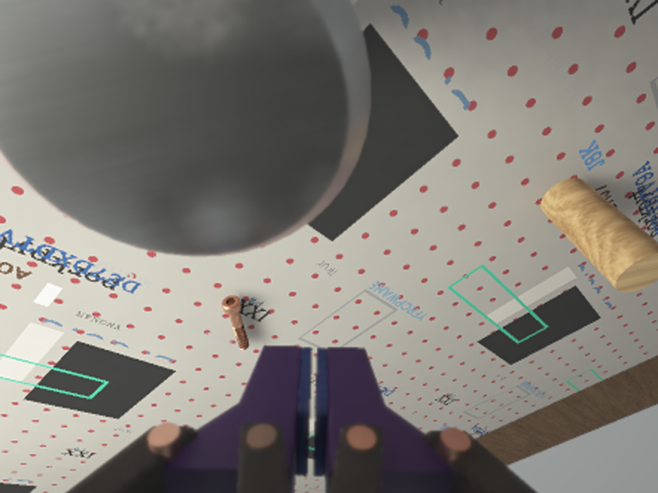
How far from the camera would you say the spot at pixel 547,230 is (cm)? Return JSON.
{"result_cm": 27.0}
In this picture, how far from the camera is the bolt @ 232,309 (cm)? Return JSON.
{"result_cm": 25.9}
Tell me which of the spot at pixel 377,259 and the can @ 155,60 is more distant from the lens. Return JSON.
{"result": "spot at pixel 377,259"}
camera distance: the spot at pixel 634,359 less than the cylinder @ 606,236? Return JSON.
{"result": false}
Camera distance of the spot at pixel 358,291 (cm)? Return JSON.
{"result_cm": 28.5}
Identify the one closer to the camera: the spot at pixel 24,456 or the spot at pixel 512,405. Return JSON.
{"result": "spot at pixel 24,456"}
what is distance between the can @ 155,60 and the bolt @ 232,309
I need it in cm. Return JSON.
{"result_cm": 22.9}
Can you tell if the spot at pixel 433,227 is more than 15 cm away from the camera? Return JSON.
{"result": true}
